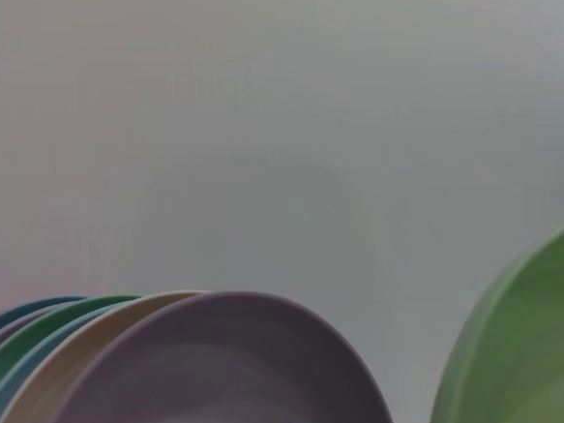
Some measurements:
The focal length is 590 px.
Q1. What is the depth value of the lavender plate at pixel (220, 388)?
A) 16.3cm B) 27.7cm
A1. B

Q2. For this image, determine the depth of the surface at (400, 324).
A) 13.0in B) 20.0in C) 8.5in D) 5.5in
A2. B

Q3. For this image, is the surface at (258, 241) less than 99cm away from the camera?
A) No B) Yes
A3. B

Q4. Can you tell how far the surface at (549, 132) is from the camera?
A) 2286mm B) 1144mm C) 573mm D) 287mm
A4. C

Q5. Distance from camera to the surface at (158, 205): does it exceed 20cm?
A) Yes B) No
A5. A

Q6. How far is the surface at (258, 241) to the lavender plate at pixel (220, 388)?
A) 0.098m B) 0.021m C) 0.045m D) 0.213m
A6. D

